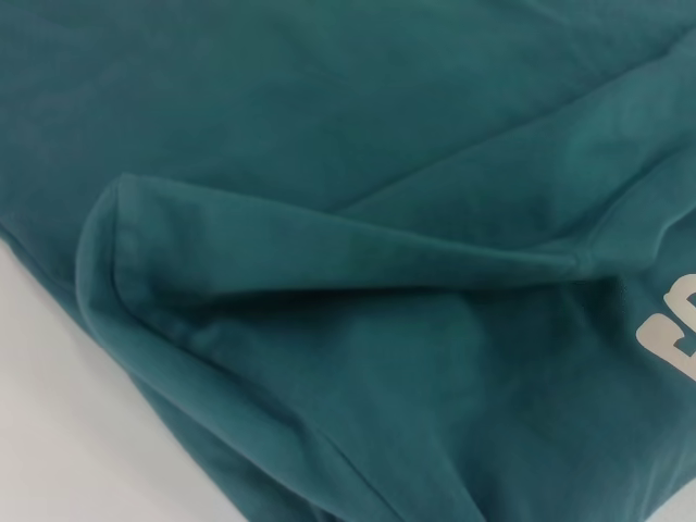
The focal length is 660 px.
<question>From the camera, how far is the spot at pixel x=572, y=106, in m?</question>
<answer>~0.319 meters</answer>
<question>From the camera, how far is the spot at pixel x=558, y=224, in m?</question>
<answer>~0.284 meters</answer>
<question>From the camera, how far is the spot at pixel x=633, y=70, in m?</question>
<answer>~0.338 meters</answer>
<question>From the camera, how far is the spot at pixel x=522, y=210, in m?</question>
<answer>~0.285 meters</answer>
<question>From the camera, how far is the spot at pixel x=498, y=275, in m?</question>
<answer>~0.263 meters</answer>
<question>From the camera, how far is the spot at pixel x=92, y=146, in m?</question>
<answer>~0.273 meters</answer>
